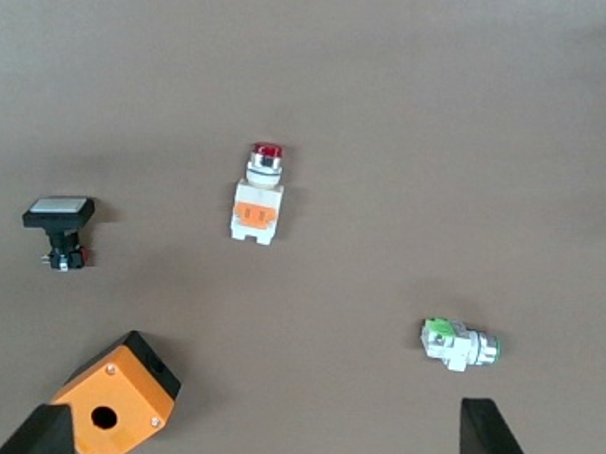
Operator: Tell me if the orange box at x=122, y=397 is further right than the fingers.
Options: Yes | No
Robot: No
Operator: What's the camera's distance to the orange box at x=122, y=397?
Options: 41.0in | 21.0in
Robot: 21.0in
